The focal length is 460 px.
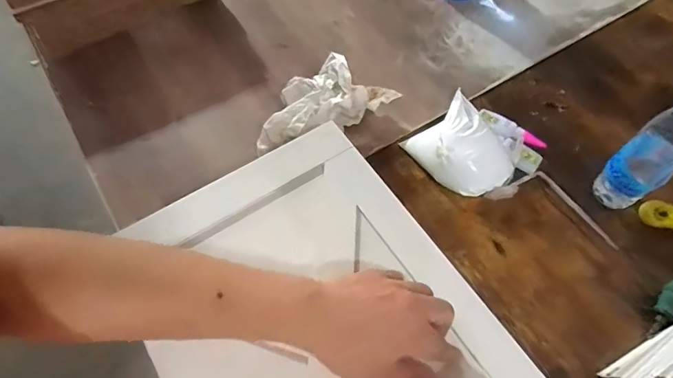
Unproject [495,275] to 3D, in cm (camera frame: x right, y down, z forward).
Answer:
(19.5, 10.6, 56.8)

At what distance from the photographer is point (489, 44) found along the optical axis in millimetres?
774

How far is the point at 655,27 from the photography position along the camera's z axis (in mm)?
799

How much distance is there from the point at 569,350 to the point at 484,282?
0.118 metres

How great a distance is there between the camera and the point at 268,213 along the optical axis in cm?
49.3

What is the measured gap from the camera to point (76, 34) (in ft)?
2.191

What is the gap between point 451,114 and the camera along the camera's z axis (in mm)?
628

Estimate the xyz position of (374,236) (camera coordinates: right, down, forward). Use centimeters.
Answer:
(4.0, 5.0, 49.2)

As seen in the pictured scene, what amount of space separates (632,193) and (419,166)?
26.7cm

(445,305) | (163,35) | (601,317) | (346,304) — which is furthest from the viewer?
(163,35)

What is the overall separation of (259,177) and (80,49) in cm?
38.3

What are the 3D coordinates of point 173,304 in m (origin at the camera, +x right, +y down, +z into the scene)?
(-0.111, 0.079, 0.315)

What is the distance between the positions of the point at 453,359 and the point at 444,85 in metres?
0.459

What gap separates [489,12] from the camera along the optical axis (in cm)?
81.2

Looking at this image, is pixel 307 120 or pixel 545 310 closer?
pixel 545 310

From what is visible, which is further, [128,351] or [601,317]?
[128,351]

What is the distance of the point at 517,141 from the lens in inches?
25.68

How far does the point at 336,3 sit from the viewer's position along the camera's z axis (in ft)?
2.623

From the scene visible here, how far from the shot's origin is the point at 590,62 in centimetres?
76.6

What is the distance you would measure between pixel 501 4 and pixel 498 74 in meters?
0.167

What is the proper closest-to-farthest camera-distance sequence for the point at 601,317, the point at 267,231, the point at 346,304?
1. the point at 346,304
2. the point at 267,231
3. the point at 601,317

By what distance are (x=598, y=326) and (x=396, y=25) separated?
54.4 centimetres
